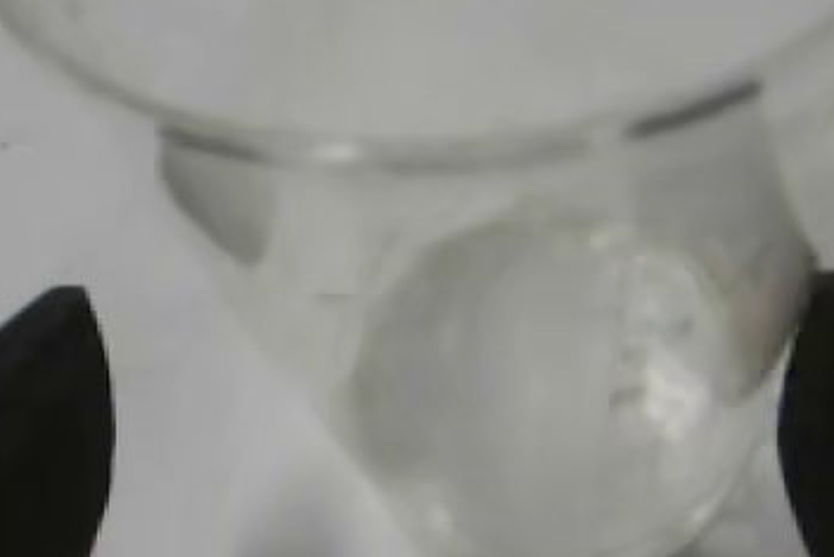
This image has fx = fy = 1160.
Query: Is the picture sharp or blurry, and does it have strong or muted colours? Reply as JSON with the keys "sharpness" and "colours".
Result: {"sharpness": "blurry", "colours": "muted"}
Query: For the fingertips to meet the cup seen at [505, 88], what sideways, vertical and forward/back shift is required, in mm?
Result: 10 millimeters right, 3 millimeters up, 74 millimeters forward
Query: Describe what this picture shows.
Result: A clear, see-through object with a wide curved rim and a rounded end fills most of the view, seen up close against a pale surface. Two dark gripper fingers are partly visible, one at the left edge and one at the right.
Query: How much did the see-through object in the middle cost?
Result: The photo doesn't show what it cost, so I can't tell.
